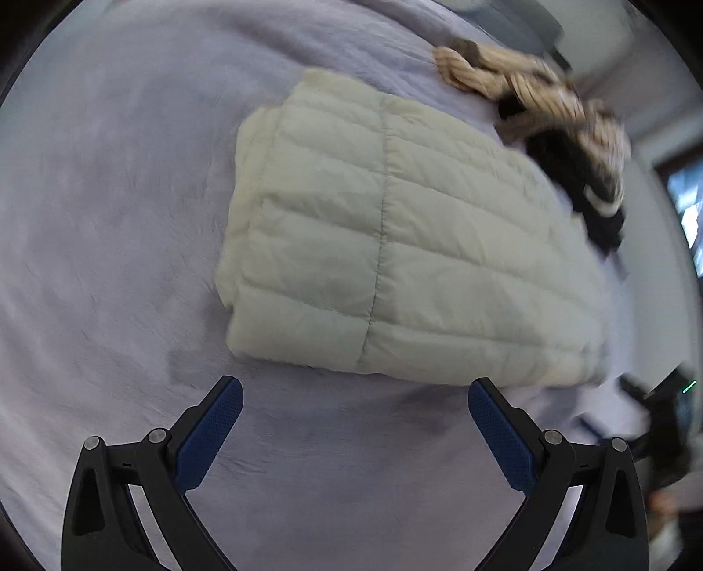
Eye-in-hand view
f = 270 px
Q1. Can you tell how far point (320, 136) is from the camera (inches)?
A1. 5.5 inches.

Q2. Depth of point (167, 158) from the viewer (inches)?
A2. 6.0 inches.

Q3. So how far away from us is point (513, 138) in this picture (inches)?
A3. 14.1 inches.

Q4. What's the distance to point (204, 224) from the camera position (inches)?
A4. 6.2 inches.

Q5. Guess how far point (303, 131) is from the lens. Use inches.
A5. 5.3 inches.

